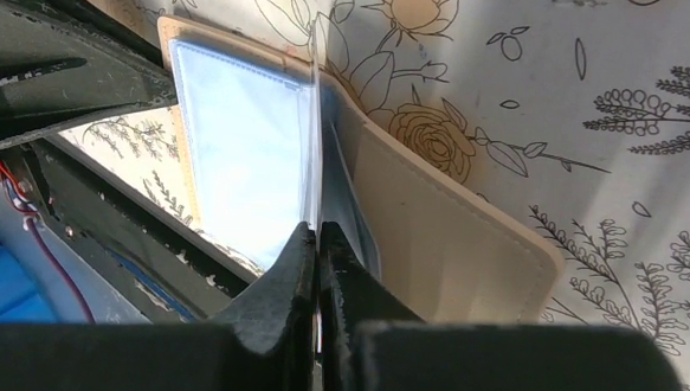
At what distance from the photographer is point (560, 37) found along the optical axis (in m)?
0.105

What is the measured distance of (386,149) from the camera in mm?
144

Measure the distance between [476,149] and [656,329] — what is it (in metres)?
0.061

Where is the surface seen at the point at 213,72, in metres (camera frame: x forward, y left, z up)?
(0.169, 0.044, 0.041)

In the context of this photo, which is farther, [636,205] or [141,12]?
[141,12]

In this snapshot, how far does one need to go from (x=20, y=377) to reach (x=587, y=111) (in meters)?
0.110

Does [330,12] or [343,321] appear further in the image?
[330,12]

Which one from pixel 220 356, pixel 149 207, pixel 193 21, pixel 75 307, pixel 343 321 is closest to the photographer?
pixel 220 356

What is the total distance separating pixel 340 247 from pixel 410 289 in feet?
0.162

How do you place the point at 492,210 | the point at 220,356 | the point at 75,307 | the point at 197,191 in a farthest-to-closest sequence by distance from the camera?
the point at 75,307 → the point at 197,191 → the point at 492,210 → the point at 220,356

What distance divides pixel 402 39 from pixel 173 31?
0.318 ft

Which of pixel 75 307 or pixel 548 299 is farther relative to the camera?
pixel 75 307

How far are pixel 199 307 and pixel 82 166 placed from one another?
5.35 inches

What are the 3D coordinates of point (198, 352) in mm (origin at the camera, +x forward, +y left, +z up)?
(33, 10, -10)

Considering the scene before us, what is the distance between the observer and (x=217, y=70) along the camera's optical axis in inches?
6.59

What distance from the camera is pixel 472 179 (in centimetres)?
13.9

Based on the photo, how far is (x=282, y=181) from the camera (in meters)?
0.182

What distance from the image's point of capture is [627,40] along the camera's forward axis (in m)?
0.098

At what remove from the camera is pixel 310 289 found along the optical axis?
9.4cm

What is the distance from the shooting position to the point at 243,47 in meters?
0.166

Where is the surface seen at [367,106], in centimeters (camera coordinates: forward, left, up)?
(14.9, -0.6, 2.6)

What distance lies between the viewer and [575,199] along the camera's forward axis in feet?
0.402
